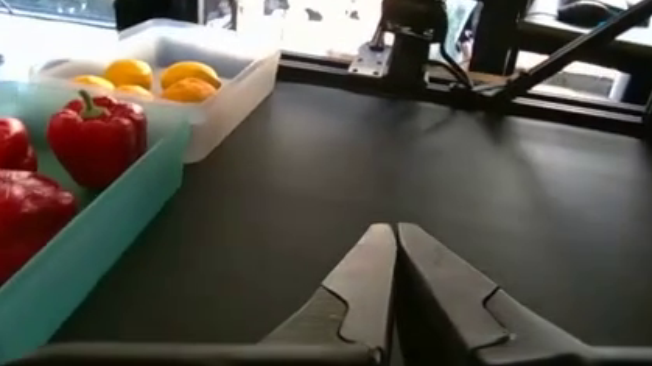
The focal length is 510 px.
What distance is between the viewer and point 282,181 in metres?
0.484

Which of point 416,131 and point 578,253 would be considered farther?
point 416,131

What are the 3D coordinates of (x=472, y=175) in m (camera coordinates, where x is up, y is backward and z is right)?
(0.008, -0.526, 0.155)

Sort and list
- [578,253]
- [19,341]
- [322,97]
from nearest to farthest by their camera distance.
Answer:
[19,341], [578,253], [322,97]

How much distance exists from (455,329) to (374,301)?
0.011 metres

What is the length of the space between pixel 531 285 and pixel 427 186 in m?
0.149

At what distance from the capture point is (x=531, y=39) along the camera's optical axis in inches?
37.84

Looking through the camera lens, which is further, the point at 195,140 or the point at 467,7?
the point at 467,7

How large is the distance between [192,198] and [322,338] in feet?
1.327

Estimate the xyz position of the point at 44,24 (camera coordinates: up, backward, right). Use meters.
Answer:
(1.135, -3.616, -2.005)

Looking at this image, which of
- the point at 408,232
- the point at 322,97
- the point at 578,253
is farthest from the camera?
the point at 322,97

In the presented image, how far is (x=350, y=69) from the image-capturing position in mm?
727

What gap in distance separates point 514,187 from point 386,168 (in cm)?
13.4

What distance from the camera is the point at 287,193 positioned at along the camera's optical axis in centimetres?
46.6

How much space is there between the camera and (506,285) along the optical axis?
0.382m

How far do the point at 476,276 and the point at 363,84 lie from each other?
0.658m

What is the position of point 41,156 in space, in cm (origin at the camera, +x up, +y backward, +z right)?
(2.5, -47.3, -26.1)

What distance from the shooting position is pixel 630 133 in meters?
0.671

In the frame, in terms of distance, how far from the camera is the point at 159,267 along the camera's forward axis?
0.370 metres

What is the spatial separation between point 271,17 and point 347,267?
10.502 feet

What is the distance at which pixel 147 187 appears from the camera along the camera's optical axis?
387 mm

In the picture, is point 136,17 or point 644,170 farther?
point 136,17

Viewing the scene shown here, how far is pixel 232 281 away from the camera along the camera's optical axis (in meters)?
0.363
